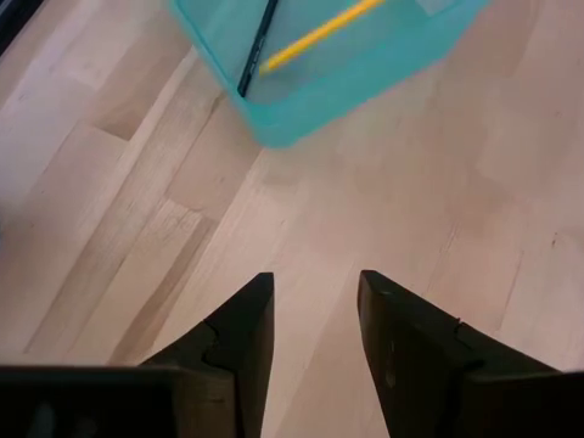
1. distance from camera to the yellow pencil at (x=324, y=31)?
Roughly 30.7 centimeters.
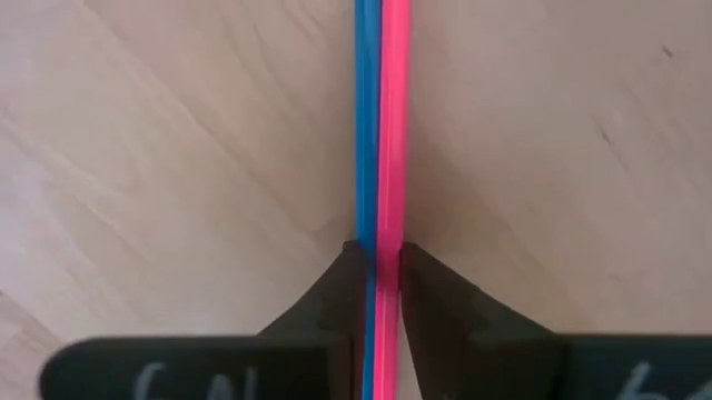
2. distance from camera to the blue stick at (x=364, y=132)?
Roughly 8.9 centimeters.
